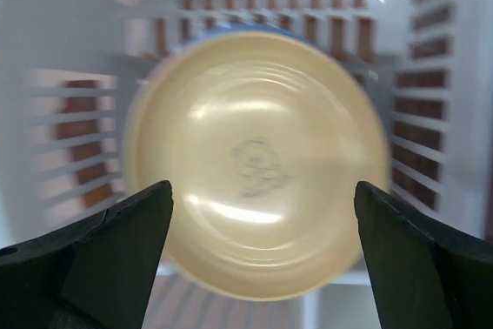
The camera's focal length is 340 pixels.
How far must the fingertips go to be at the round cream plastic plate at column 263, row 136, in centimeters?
13.9 cm.
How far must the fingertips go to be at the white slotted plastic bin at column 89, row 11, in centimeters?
24.2 cm.
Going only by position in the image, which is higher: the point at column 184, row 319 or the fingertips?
The fingertips.
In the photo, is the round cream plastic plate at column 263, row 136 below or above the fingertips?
Above.
